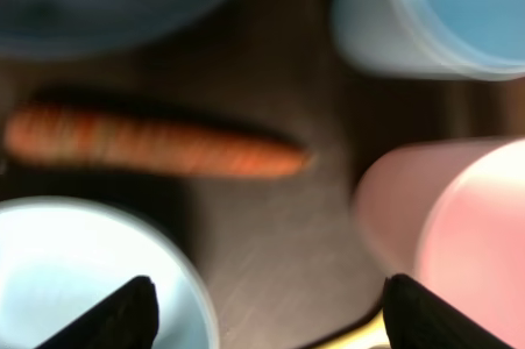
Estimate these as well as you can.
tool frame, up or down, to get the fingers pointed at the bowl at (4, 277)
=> down
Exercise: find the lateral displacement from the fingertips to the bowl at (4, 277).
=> 119 millimeters left
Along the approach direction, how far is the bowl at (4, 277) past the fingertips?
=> 59 millimeters
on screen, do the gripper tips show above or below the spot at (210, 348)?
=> above
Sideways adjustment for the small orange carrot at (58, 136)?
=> 83 millimeters left
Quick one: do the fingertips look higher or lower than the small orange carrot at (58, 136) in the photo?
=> lower
